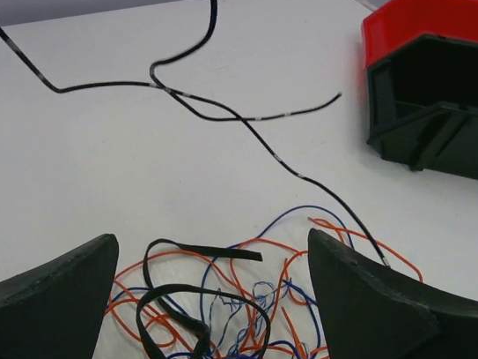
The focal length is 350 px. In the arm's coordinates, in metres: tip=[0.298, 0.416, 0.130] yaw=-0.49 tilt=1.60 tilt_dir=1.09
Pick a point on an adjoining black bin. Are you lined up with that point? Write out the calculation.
Adjoining black bin: pixel (436, 91)
Where the gripper would land if lowered vertically: (201, 327)
Gap right in the picture ≈ 0.245 m
Gap up in the picture ≈ 0.251 m
Picture right, in the arm's axes = (cos(yaw), sin(yaw)) = (cos(-0.49), sin(-0.49)) = (0.882, -0.471)
Picture up, in the arm's axes = (-sin(yaw), cos(yaw)) = (0.471, 0.882)
Move = gap right * picture right + gap up * picture up = 0.245 * (0.882, -0.471) + 0.251 * (0.471, 0.882) = (0.334, 0.106) m
Goal = tip + move = (0.298, 0.416) + (0.334, 0.106) = (0.632, 0.522) m
Distance to move = sqrt(0.334^2 + 0.106^2) = 0.350 m
Lined up (within 0.02 m)? 0.350 >= 0.02, so no
